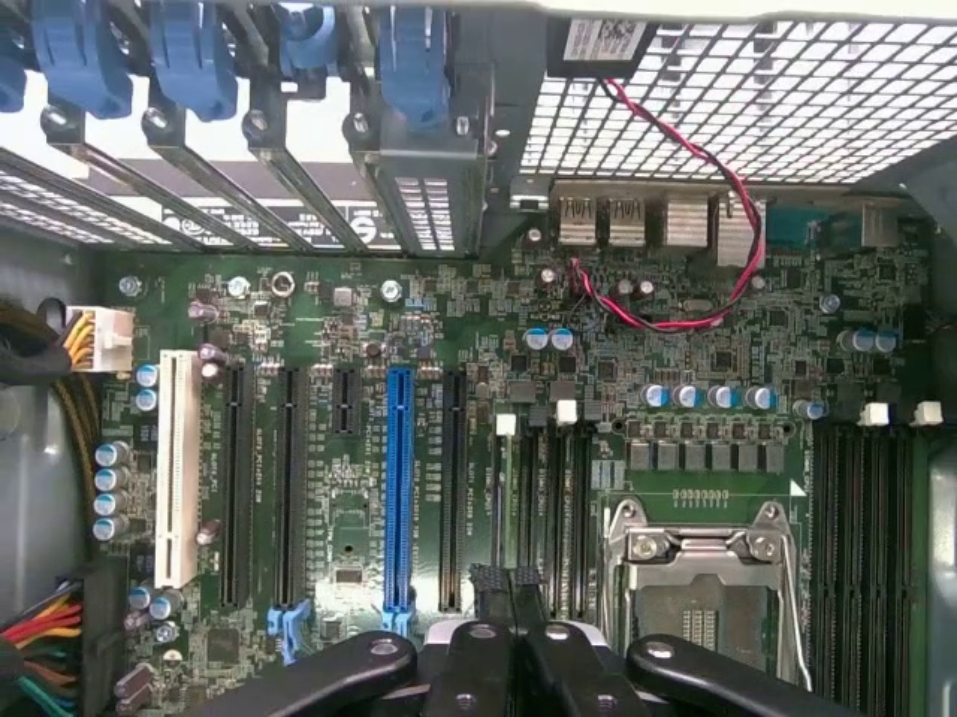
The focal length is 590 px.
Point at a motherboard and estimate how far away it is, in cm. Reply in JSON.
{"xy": [413, 421], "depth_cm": 22.5}
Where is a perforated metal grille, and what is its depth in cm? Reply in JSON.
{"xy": [823, 103], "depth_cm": 13.6}
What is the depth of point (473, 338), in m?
0.227
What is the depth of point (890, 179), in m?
0.186
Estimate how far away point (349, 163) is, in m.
0.129
